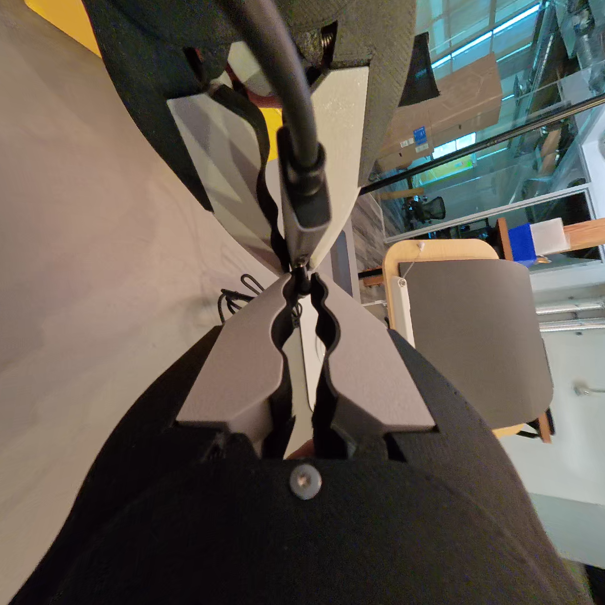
Checking: how far is the point at <567, 210> from my camera right now? Roughly is fine.
Answer: Roughly 3.5 m.
Does the point at <536, 137> fall at a range of less than 2.8 m from the camera? True or false?
Answer: False.
In this image, is the point at <360, 274> over 1.5 m away from the camera? True or false?
Answer: True.
How far are the point at <567, 210> and the point at <506, 216> from each other? Roughly is fine.
Answer: Roughly 0.8 m.
